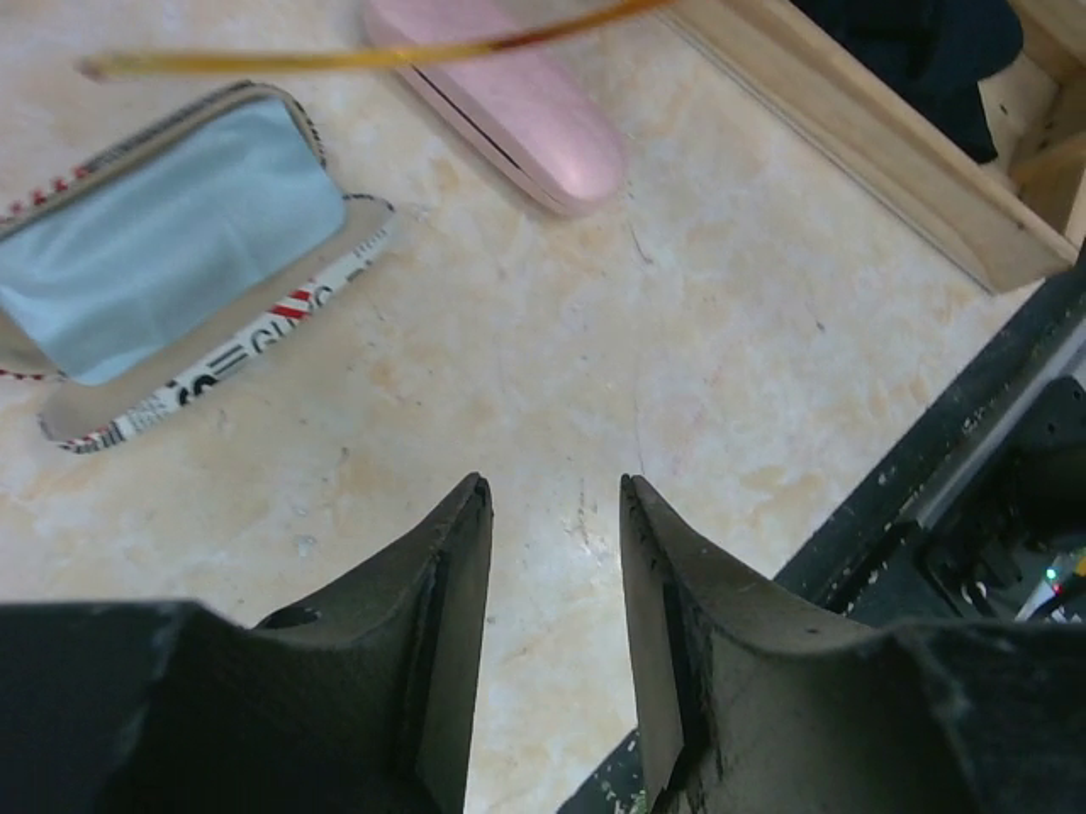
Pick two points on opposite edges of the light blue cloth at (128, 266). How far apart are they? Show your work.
True size ≈ 13.3 cm
Edge pixels: (24, 330), (313, 155)
Size in pixels = √((313 − 24)² + (330 − 155)²) = 338 px
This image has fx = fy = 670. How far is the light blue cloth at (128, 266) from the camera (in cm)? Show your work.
Distance from the camera = focal length × true size ÷ size in pixels = 670 × 13.3 ÷ 338 = 26.4 cm
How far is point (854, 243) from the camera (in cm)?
42.7
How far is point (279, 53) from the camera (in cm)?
33.0
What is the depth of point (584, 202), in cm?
33.9
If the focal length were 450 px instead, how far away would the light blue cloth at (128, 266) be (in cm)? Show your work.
Distance from the camera = focal length × true size ÷ size in pixels = 450 × 13.3 ÷ 338 = 17.7 cm
